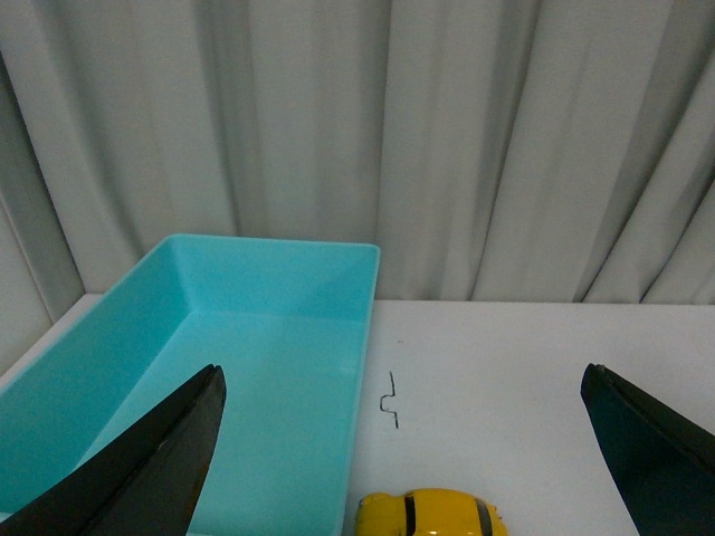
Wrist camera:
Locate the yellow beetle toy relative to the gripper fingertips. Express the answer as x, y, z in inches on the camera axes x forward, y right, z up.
(7.9, 1.6, -5.6)

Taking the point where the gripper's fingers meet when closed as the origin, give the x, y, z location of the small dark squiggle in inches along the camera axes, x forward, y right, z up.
(14.0, 1.1, -3.7)

